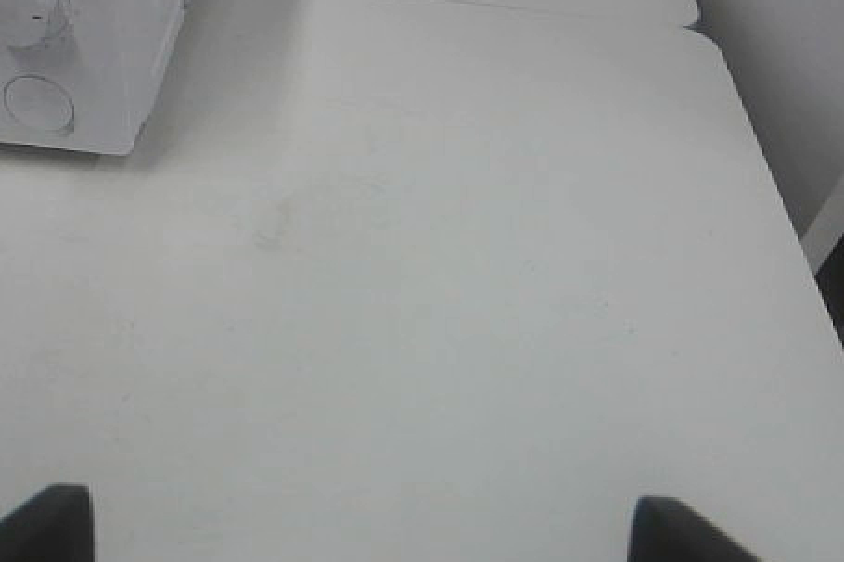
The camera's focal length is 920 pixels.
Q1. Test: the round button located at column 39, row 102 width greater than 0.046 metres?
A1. no

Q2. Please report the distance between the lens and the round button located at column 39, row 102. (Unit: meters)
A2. 0.485 metres

